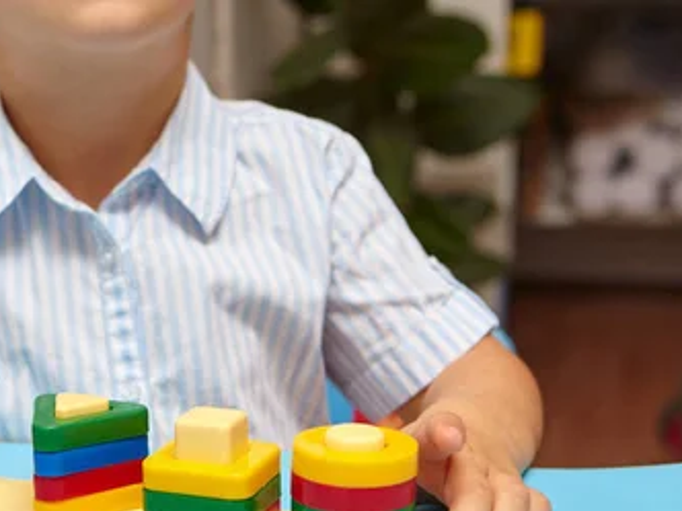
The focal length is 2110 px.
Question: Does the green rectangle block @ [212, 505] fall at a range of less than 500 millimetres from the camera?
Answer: no

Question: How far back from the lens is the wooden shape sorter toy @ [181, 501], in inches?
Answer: Roughly 37.3 inches from the viewpoint.

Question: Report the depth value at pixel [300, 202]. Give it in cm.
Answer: Somewhere near 124.9 centimetres.

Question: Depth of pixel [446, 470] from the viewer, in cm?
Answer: The camera is 98.0 centimetres from pixel [446, 470].

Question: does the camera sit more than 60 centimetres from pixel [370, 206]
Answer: yes

